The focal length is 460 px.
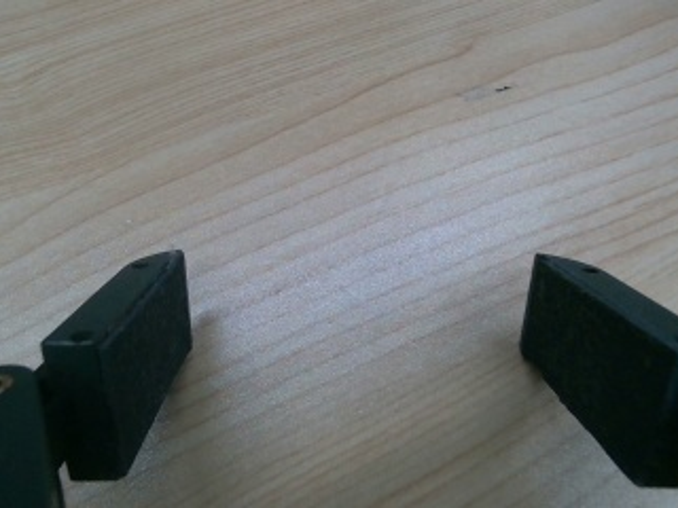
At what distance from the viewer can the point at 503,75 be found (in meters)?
0.151

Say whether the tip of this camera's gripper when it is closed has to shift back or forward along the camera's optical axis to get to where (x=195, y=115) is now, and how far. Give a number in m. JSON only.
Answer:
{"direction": "forward", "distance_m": 0.024}

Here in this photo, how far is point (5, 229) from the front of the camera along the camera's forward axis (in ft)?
0.384

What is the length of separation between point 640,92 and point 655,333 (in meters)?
0.117

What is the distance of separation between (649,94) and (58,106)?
0.186m

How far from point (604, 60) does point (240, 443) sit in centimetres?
16.3

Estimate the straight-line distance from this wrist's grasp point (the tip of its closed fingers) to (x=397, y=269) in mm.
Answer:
13

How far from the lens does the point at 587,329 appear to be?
0.254 ft

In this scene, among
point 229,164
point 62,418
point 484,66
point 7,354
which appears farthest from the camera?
point 484,66

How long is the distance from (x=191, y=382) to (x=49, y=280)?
0.046 meters

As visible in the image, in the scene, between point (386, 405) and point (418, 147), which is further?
point (418, 147)

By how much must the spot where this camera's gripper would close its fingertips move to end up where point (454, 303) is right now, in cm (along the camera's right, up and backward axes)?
(2.6, -0.5, -0.1)

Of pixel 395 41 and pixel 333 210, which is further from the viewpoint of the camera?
pixel 395 41

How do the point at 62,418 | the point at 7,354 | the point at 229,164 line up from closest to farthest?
the point at 62,418 → the point at 7,354 → the point at 229,164

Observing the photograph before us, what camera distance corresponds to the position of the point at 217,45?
0.153 metres

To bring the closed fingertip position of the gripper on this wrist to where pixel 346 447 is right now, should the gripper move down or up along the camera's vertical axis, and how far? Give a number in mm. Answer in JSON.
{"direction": "down", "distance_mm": 34}

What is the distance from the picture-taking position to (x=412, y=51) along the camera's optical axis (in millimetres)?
155

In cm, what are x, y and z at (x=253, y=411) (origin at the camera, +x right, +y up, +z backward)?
(-1.9, -3.5, -10.1)

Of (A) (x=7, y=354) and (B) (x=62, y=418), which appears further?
(A) (x=7, y=354)

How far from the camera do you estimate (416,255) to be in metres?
0.120

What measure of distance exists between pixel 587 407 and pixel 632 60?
5.19 inches

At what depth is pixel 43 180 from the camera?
4.90 inches

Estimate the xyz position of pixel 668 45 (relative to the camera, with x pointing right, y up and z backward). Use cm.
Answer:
(11.1, 7.1, -16.1)

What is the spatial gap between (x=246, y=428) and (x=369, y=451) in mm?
27

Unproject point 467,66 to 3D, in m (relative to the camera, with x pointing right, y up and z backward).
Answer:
(0.042, 0.061, -0.153)

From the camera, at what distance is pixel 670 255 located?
12.4 cm

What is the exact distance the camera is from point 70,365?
5.9cm
